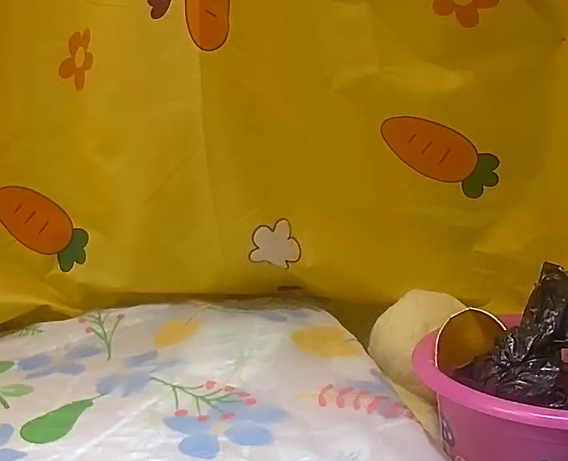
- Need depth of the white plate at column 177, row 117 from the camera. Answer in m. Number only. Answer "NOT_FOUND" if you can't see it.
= NOT_FOUND
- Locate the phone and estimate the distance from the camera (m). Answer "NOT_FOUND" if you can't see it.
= NOT_FOUND
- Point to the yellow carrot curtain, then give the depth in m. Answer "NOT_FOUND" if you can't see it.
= column 384, row 91, 0.640 m
